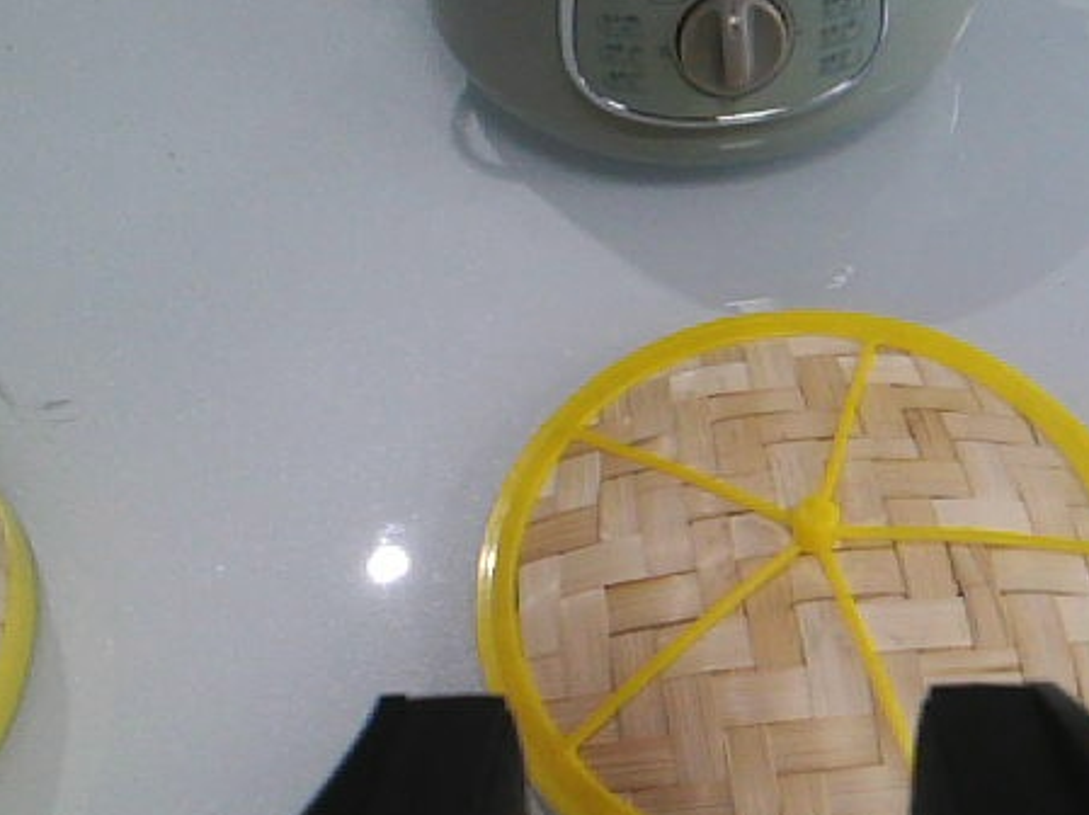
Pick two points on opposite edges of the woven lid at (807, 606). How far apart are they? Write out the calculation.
Real span ≈ 21.9 cm
Edges: (559, 809), (1056, 405)
Span in the image = sqrt((1056 - 559)^2 + (809 - 405)^2) = 640 px
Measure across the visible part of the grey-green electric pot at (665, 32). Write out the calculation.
Real span ≈ 21.4 cm
Edges: (442, 31), (959, 31)
Span in the image = 959 - 442 = 517 px
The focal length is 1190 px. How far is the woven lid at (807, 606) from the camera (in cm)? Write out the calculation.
Distance = focal length * real span / span in the image = 1190 * 21.9 / 640 = 40.7 cm
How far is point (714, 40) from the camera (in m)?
0.432
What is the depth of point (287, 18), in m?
0.592
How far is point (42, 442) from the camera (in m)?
0.454
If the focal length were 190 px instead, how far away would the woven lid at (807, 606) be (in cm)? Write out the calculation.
Distance = focal length * real span / span in the image = 190 * 21.9 / 640 = 6.5 cm
